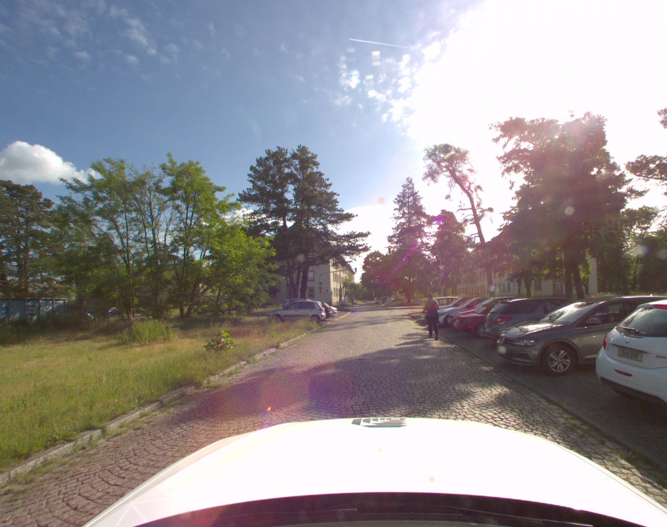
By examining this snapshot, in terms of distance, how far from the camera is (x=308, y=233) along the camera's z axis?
130ft

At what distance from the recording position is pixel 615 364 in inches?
151

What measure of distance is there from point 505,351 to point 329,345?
5.74 meters

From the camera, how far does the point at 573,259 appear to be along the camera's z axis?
794 inches

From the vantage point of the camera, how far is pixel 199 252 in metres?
22.5

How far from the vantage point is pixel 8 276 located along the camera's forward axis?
156ft

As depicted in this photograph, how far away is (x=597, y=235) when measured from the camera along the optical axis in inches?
1164

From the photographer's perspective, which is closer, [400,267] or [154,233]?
[154,233]

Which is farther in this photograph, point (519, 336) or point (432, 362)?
point (432, 362)

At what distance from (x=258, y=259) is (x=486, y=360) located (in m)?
15.3

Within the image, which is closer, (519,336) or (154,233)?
(519,336)

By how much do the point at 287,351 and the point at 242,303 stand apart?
12.4m

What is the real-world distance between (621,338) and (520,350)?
87.1 inches

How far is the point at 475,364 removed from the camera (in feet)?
22.8

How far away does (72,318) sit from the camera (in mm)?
18454

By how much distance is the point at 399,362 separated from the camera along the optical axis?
729cm

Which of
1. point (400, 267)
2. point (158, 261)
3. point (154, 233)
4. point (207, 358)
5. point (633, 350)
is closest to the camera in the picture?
point (633, 350)

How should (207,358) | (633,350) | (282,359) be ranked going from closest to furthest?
(633,350) → (207,358) → (282,359)

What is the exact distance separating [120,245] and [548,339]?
2384cm

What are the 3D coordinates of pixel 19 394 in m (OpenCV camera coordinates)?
(-5.35, 2.27, 6.26)

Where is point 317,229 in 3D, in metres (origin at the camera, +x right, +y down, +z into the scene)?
(-2.08, -4.88, 50.30)

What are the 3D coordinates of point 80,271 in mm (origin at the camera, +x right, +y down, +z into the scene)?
(-12946, 497, 19014)

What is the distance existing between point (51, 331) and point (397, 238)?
54595mm
